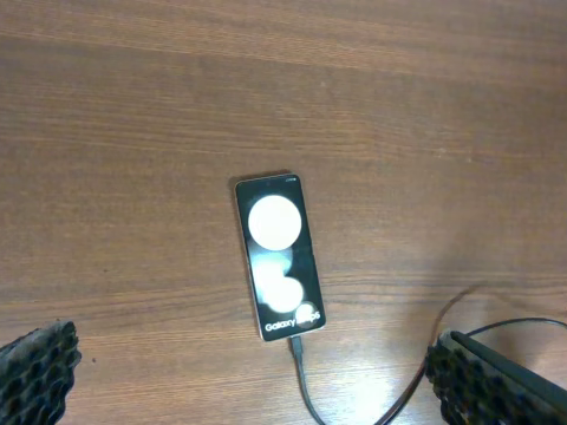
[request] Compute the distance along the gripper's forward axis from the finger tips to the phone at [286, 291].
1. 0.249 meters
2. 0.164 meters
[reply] 1. 0.249 meters
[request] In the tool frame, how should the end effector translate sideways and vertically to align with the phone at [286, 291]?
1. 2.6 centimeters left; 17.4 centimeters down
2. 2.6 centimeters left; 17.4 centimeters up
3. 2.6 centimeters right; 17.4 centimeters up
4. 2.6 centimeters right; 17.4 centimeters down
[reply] 4. 2.6 centimeters right; 17.4 centimeters down
